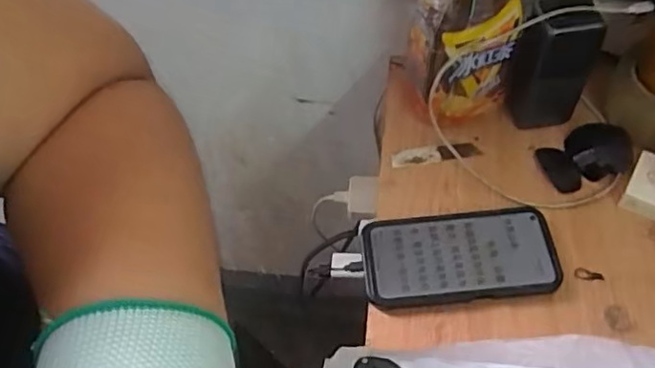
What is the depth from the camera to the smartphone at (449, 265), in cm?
53.3
